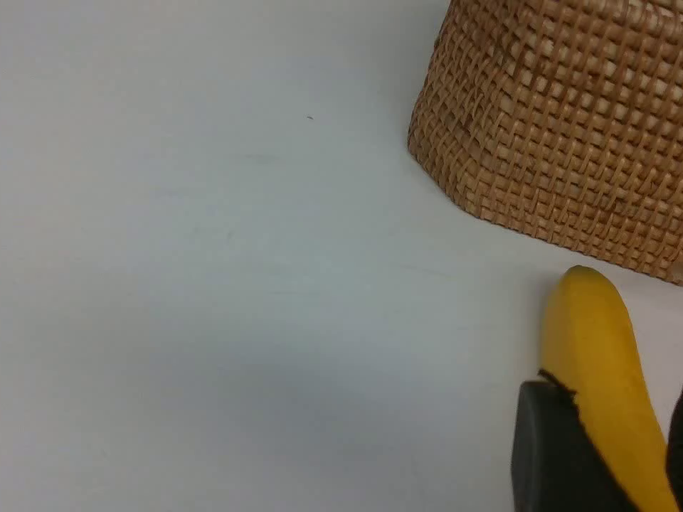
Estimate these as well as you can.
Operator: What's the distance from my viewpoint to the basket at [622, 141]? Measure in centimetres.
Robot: approximately 26.9 centimetres
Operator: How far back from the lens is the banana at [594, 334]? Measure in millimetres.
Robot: approximately 230 millimetres
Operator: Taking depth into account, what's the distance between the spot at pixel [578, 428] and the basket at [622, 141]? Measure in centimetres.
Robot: approximately 20.8 centimetres
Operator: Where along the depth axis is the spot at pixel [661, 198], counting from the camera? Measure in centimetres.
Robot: approximately 28.1 centimetres
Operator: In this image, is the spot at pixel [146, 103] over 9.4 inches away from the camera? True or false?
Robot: true
